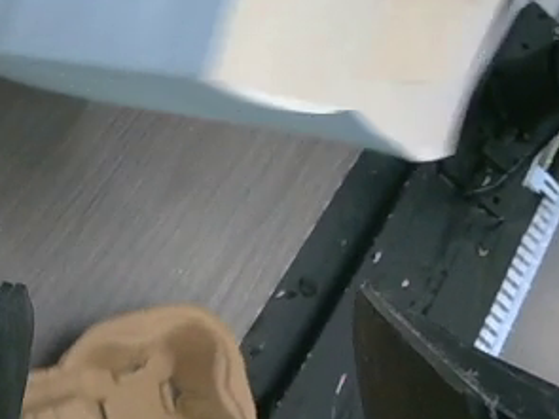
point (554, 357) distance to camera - 58.4 centimeters
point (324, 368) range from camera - 49.0 centimeters
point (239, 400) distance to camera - 41.1 centimeters
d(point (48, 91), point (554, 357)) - 41.8 centimeters
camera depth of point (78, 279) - 42.5 centimeters
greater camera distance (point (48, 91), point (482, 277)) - Point (482, 277)
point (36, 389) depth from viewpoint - 36.3 centimeters
